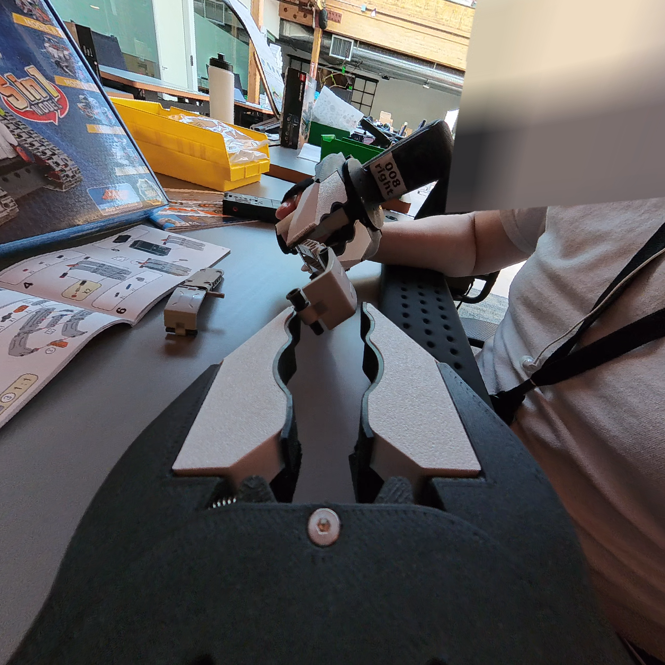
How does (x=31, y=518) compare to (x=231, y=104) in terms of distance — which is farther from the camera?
(x=231, y=104)

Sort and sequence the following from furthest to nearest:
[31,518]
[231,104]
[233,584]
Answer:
[231,104], [31,518], [233,584]

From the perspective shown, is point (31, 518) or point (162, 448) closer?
point (162, 448)

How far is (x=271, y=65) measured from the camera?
1.245 m

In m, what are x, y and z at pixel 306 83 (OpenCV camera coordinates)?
(-0.103, -0.983, 1.104)

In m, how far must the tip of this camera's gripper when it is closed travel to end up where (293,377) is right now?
0.098

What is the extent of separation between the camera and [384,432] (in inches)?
2.81

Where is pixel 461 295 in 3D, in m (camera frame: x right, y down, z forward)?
(0.618, -0.175, 1.333)

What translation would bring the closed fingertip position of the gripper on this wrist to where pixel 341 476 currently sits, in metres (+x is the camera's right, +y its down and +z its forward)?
(0.006, 0.104, 0.022)

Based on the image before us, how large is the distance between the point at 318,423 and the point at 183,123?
60.2 centimetres

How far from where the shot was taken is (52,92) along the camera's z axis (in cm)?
27.1

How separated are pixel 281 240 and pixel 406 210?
27.02 inches

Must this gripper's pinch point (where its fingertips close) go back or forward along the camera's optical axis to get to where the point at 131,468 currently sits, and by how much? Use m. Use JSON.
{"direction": "back", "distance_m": 0.089}

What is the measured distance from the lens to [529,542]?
2.01 inches

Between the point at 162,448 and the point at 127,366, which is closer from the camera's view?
the point at 162,448

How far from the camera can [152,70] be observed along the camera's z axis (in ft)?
14.349

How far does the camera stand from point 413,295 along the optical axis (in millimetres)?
353

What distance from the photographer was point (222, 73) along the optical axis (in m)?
0.822

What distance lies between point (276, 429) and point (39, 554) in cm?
13.9

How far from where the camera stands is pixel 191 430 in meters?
0.072

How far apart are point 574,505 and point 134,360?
1.149 feet

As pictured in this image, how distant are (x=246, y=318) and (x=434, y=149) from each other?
229 mm

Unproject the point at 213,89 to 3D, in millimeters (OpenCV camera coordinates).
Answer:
(-360, -734, 842)

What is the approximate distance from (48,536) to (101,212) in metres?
0.299

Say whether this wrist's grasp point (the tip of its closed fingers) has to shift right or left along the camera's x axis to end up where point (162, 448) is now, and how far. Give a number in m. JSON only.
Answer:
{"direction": "left", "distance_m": 0.041}

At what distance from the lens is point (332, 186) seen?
233 mm

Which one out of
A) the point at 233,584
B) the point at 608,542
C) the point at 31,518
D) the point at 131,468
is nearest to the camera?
the point at 233,584
